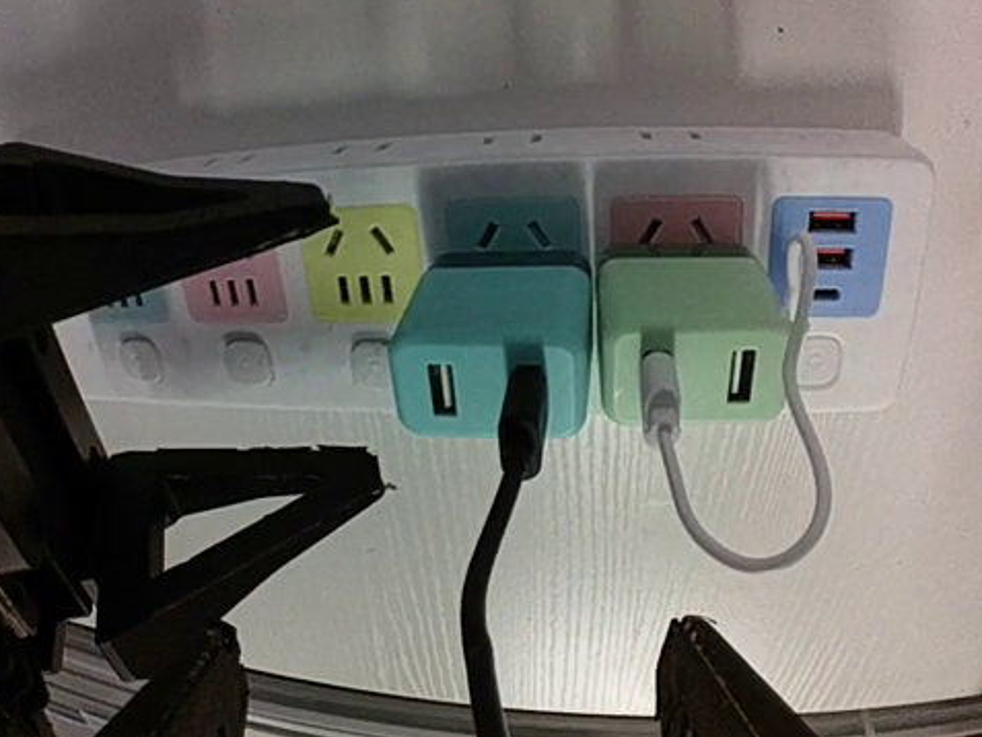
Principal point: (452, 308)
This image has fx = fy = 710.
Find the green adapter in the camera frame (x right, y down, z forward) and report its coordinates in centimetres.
(4.7, 0.6, 13.5)
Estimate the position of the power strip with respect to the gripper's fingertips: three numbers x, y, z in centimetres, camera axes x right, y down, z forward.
(1.0, -9.0, 8.1)
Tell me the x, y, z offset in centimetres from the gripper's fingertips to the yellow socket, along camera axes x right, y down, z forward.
(-2.3, -6.4, 9.8)
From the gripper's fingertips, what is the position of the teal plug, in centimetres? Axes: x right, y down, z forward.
(0.8, -4.4, 4.7)
